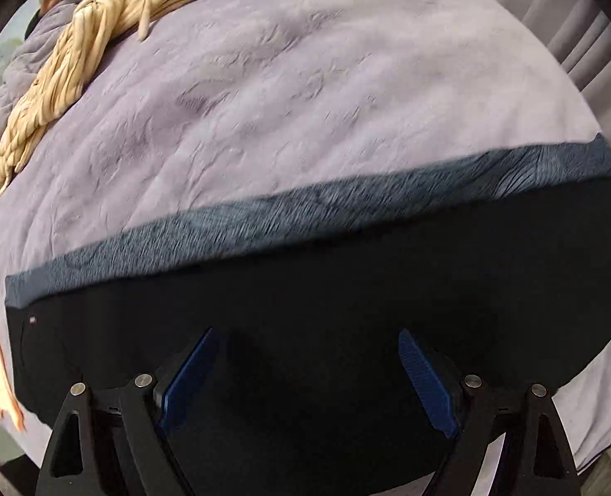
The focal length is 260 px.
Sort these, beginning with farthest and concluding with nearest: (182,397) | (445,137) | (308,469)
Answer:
(445,137)
(308,469)
(182,397)

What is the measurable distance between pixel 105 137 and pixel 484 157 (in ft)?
1.20

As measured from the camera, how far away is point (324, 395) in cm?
12.9

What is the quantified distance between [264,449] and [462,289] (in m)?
0.16

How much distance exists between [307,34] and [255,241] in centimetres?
21.3

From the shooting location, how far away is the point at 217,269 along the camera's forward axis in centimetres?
17.0

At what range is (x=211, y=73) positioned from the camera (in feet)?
0.59

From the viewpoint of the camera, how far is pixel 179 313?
0.16 m

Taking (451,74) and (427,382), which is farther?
(451,74)

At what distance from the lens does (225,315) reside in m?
0.15

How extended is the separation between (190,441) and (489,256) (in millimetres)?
242

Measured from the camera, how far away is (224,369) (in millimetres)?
139

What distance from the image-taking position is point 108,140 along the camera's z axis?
0.613ft

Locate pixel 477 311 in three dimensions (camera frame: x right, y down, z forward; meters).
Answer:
(0.114, 0.042, 0.138)

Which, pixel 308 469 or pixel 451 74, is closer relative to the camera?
pixel 308 469

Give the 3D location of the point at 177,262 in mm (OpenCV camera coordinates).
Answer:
(-92, 10, 167)

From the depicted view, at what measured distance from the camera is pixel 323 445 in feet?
0.37

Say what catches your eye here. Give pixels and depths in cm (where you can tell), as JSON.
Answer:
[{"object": "lilac blanket", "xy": [306, 100], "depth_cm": 17.5}, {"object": "beige chunky knit throw", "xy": [57, 100]}, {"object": "dark pants", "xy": [298, 291], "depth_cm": 15.8}]
